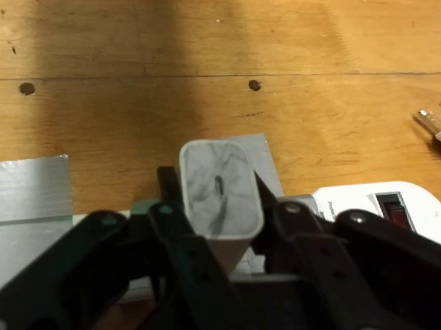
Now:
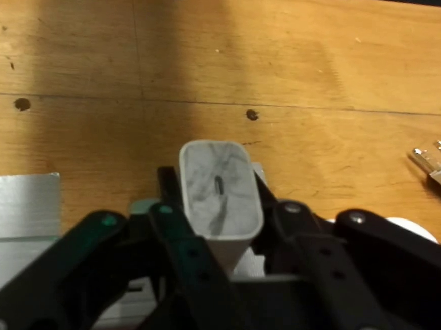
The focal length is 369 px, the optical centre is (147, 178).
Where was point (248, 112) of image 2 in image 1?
[251, 83]
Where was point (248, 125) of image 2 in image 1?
[251, 96]
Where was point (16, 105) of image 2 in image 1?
[21, 90]
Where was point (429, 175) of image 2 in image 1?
[434, 136]
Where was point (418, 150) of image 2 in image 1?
[423, 112]
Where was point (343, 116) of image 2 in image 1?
[347, 81]
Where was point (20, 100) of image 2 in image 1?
[25, 85]
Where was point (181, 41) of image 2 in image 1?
[180, 13]
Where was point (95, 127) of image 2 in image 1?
[100, 107]
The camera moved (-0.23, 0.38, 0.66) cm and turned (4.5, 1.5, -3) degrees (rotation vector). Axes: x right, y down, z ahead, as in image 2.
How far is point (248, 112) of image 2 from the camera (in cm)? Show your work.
Same point in image 1: (251, 83)
Lens distortion: small
Corrected for the turn = (251, 83) rotated by (-4.5, -1.5, 3) degrees = (243, 119)
Disparity in y = 119 - 112 = 7 px, too small to triangulate
Estimated depth ≈ 27.3 cm
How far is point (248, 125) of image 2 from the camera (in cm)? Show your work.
Same point in image 1: (251, 96)
Lens distortion: small
Corrected for the turn = (251, 96) rotated by (-4.5, -1.5, 3) degrees = (243, 132)
Disparity in y = 132 - 125 = 7 px, too small to triangulate
Estimated depth ≈ 26.7 cm
